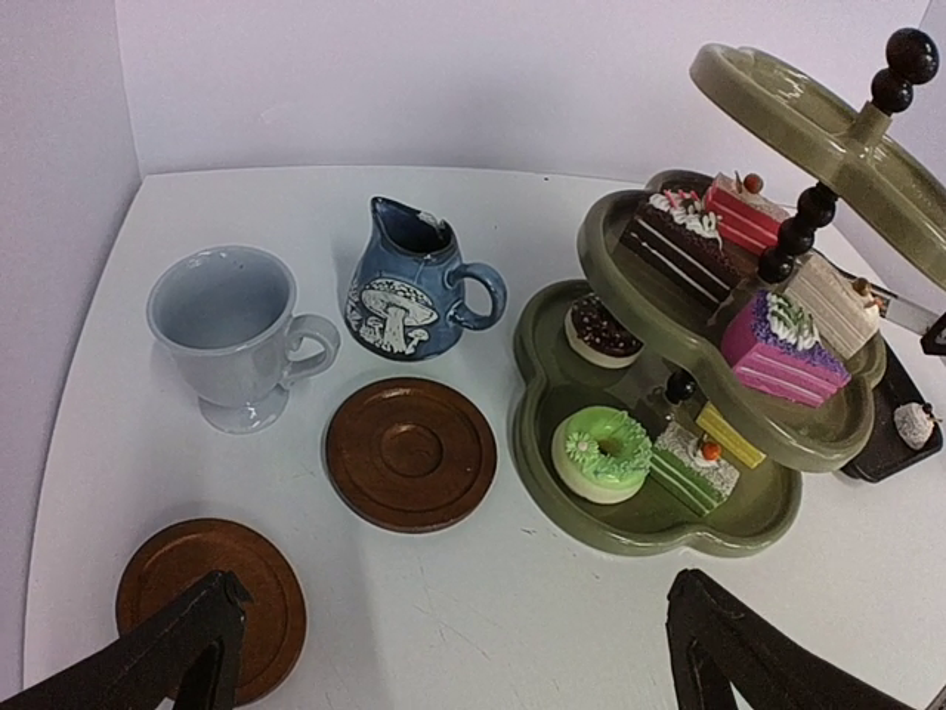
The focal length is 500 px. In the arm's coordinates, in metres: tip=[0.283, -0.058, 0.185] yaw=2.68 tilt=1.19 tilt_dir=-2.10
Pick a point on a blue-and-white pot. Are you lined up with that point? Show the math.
Blue-and-white pot: at (408, 303)
Spot straight below the gripper: (392, 676)
Offset right in the picture ≈ -0.010 m (as if seen from straight overhead; perspective puts the point's pixel right of the landing spot)
Offset up in the picture ≈ 0.227 m
Picture right, in the arm's axes = (cos(yaw), sin(yaw)) = (cos(2.68), sin(2.68)) = (-0.895, 0.445)
Picture up, in the arm's axes = (-sin(yaw), cos(yaw)) = (-0.445, -0.895)
Move = offset right × picture right + offset up × picture up = -0.010 × (-0.895, 0.445) + 0.227 × (-0.445, -0.895) = (-0.092, -0.208) m
New position = tip + move = (0.283, -0.058) + (-0.092, -0.208) = (0.191, -0.266) m
Length of the move = √((-0.092)² + (-0.208)²) = 0.227 m
Lined up (within 0.02 m)? 0.227 ≥ 0.02, so no
